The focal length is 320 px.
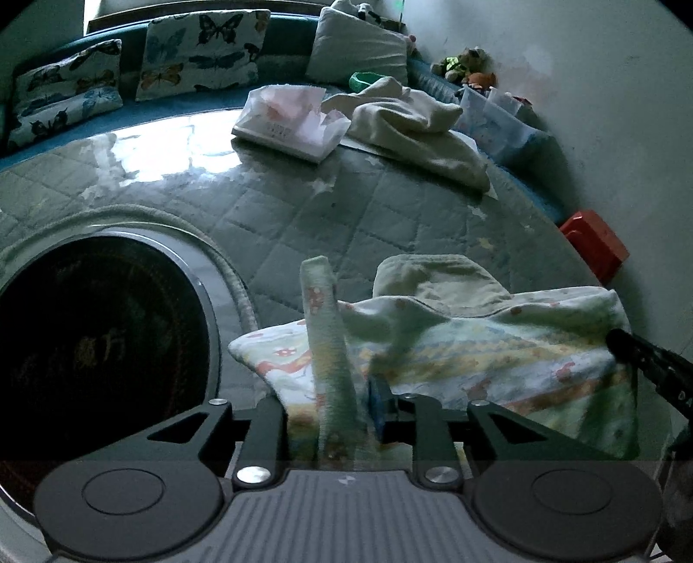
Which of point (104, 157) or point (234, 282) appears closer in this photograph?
point (234, 282)

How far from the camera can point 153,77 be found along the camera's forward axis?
100.3 cm

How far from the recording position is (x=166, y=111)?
983 mm

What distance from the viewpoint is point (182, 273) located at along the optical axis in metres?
0.220

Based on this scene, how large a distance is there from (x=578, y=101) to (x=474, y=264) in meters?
1.523

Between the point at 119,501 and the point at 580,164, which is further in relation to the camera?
the point at 580,164

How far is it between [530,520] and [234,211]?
289 millimetres

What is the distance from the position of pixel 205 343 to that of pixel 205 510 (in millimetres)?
164

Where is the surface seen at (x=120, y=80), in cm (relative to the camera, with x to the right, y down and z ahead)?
(-108.0, -105.9, 94.7)

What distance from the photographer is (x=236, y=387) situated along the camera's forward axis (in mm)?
180

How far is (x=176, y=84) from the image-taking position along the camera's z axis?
107.0 cm

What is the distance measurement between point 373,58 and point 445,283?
1783 millimetres

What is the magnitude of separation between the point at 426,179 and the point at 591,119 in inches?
53.98

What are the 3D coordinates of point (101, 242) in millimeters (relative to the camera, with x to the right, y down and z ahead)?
(-212, -53, 213)

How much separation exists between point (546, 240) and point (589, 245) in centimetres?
87.2

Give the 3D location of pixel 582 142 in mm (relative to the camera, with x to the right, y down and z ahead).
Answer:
(1093, -757, 1064)

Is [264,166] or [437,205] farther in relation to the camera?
[437,205]

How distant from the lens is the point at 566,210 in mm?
1226

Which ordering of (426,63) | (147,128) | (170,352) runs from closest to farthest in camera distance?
(170,352) → (147,128) → (426,63)

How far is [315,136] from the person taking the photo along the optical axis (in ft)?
1.022

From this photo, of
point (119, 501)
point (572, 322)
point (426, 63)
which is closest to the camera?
point (119, 501)

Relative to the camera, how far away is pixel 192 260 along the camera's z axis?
22.8 centimetres

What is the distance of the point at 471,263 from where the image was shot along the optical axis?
0.261 meters
